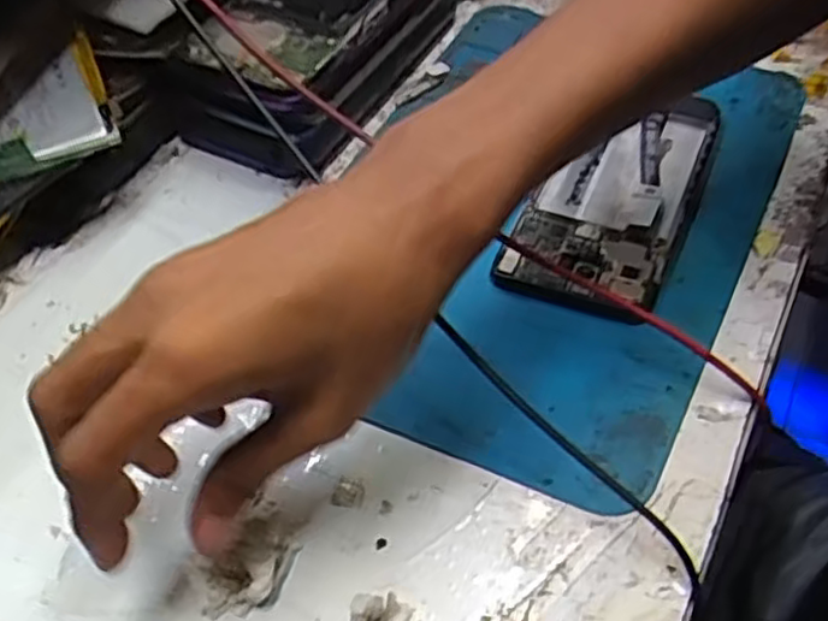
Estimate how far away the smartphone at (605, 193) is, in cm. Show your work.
Edge pixels: (691, 97), (594, 314)
Real size across the view ≈ 11.4 cm
Size in the image = √((691 - 594)² + (314 - 97)²) = 238 px
Focal length ≈ 790 px
Depth = focal length × real size / size in the image = 790 × 11.4 / 238 = 37.8 cm
